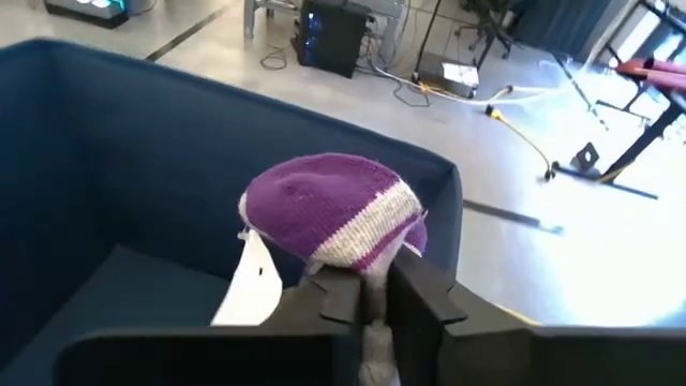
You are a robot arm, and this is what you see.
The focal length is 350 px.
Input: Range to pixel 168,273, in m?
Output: 0.427 m
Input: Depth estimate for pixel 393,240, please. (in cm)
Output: 8.6 cm
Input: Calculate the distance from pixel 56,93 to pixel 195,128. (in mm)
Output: 127 mm
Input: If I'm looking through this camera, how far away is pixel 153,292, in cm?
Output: 40.7 cm
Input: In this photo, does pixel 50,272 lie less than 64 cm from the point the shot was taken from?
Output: Yes
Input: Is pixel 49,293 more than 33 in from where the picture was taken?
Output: No
